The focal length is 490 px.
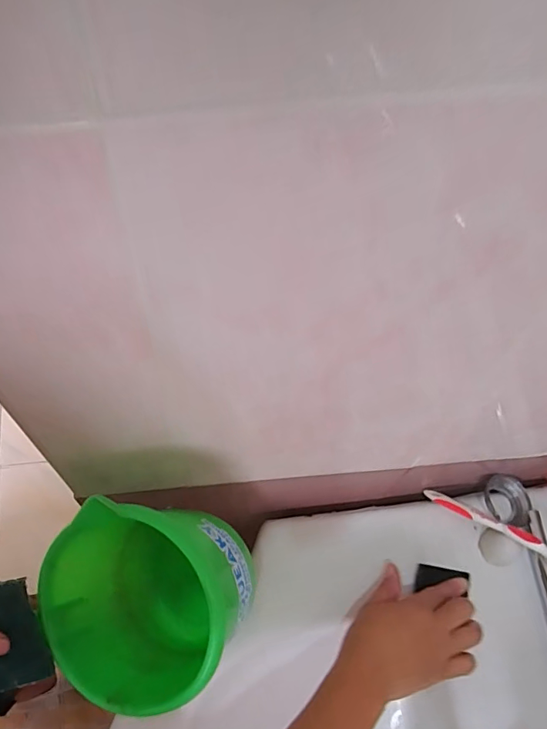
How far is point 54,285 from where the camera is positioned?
22.0 centimetres

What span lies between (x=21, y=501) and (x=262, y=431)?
1.15 m

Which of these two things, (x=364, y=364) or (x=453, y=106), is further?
(x=364, y=364)

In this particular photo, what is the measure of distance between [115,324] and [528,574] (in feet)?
1.43

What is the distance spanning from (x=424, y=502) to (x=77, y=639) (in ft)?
1.16

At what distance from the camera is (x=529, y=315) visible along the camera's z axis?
284 millimetres

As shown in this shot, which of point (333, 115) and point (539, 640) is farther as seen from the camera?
point (539, 640)

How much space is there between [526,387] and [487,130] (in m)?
0.20

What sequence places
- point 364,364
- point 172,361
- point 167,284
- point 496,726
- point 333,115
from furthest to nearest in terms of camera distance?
point 496,726
point 364,364
point 172,361
point 167,284
point 333,115

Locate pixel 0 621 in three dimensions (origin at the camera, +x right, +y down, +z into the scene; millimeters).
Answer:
(-192, 178, 290)

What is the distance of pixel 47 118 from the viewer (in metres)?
0.17

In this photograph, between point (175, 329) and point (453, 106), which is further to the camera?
point (175, 329)

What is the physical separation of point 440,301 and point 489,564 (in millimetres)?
325

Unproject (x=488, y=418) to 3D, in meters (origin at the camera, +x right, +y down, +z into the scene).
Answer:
(0.155, 0.048, 0.378)

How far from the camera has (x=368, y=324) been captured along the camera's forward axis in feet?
0.88

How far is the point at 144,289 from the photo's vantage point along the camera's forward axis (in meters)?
0.23

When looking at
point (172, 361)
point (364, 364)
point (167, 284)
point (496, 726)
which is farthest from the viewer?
point (496, 726)

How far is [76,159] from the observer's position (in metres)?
0.18

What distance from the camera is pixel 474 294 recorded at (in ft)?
0.86

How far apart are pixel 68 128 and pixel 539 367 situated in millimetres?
281

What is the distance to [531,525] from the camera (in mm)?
459

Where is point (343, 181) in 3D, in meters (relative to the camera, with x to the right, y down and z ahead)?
(0.023, -0.058, 0.207)

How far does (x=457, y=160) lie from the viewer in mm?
206
